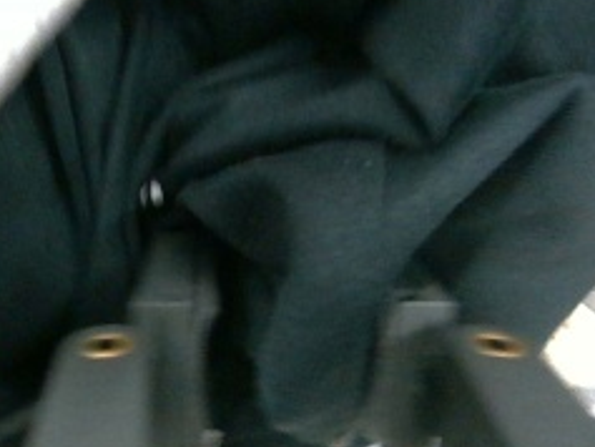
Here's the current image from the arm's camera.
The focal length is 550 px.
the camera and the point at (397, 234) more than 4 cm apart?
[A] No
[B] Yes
B
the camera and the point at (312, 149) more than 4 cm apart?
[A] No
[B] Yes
B
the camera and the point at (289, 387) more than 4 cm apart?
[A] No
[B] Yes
B
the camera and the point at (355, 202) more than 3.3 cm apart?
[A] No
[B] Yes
B
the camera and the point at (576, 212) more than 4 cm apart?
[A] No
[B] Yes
B
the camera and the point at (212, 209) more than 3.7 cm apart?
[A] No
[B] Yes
B
